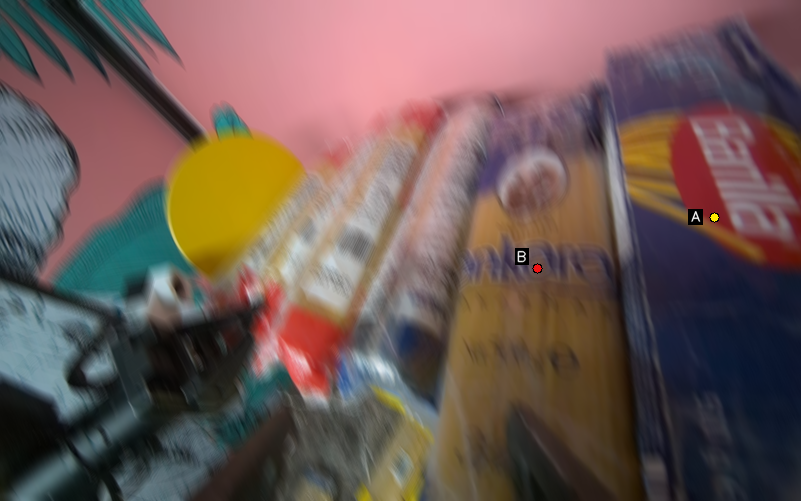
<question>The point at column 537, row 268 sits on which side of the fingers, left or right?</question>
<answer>Right.</answer>
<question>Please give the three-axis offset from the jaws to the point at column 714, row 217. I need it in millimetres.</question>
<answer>Right by 108mm, then up by 57mm, then forward by 29mm.</answer>
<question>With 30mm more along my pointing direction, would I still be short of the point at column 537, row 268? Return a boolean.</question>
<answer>True</answer>
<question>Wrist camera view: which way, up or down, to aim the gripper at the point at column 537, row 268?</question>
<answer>Up.</answer>
